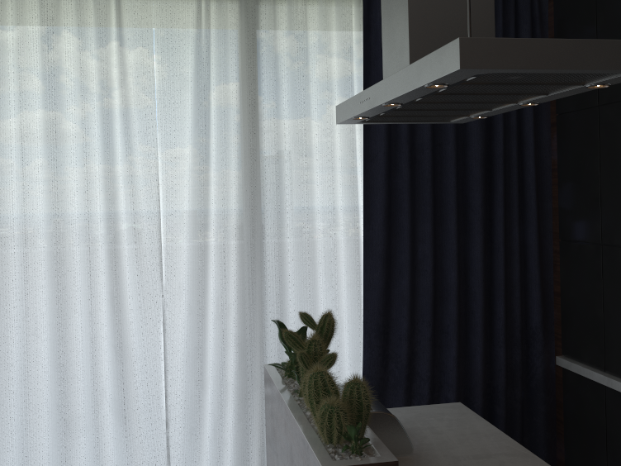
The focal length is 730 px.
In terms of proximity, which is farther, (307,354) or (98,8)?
(98,8)

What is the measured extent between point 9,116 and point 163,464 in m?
1.69

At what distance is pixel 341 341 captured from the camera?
3458 millimetres

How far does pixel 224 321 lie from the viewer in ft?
11.0

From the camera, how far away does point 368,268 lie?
134 inches

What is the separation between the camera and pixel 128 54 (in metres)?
3.23

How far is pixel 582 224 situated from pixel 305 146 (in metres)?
1.31

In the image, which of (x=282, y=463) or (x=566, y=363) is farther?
(x=566, y=363)

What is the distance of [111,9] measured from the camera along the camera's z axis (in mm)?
3200

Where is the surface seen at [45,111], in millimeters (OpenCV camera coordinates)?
(-1150, -524, 3142)

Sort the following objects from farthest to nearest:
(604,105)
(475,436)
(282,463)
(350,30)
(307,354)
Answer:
1. (350,30)
2. (604,105)
3. (475,436)
4. (282,463)
5. (307,354)

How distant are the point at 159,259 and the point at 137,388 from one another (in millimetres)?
593

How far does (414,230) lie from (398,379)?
704 millimetres

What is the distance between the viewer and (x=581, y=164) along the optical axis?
3.29 meters

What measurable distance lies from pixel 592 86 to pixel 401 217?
6.03ft

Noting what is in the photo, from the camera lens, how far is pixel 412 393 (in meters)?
3.50

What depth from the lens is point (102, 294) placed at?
10.7 feet

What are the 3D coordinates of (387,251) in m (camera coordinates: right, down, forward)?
(0.36, 0.09, 3.42)

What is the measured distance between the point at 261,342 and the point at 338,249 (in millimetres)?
561

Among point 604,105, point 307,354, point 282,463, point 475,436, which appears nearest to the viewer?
point 307,354

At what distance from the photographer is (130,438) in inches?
129

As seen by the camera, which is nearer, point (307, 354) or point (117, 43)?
point (307, 354)

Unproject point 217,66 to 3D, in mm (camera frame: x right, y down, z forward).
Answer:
(-426, -763, 3313)
